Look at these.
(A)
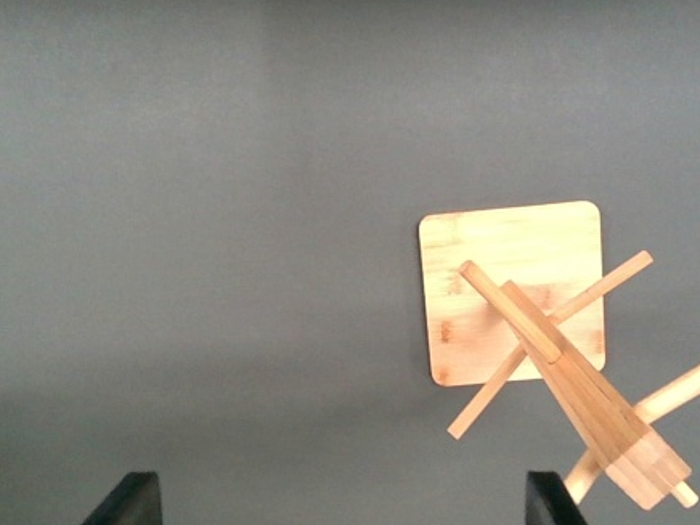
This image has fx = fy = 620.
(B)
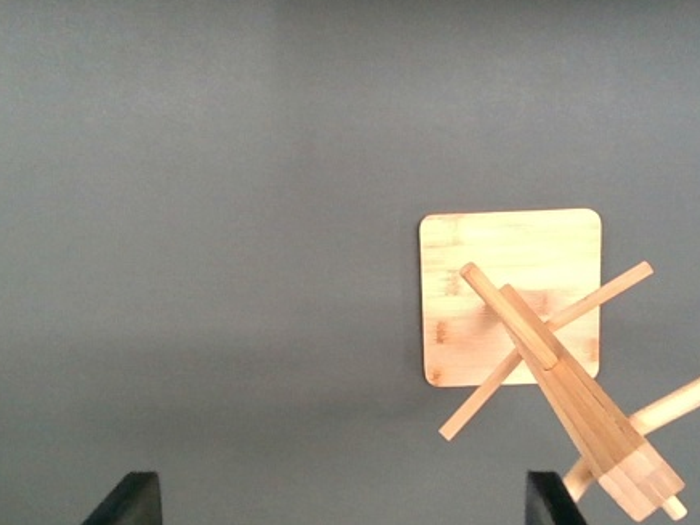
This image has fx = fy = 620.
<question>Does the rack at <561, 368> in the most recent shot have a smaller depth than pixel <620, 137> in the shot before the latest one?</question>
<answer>Yes</answer>
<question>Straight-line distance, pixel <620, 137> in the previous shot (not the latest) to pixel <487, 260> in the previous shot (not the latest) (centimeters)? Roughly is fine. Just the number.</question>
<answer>16</answer>
